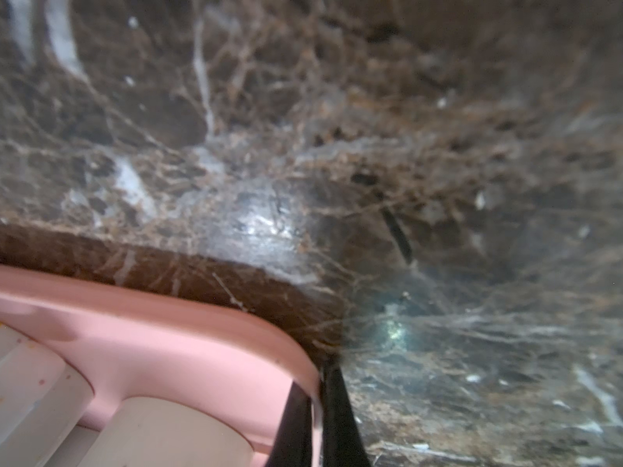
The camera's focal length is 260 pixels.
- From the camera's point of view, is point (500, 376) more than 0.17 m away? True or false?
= False
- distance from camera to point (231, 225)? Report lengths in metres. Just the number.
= 0.069
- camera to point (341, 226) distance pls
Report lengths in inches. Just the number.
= 2.5
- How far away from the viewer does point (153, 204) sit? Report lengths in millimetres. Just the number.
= 71
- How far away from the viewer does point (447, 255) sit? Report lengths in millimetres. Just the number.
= 61
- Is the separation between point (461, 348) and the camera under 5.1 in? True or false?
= True
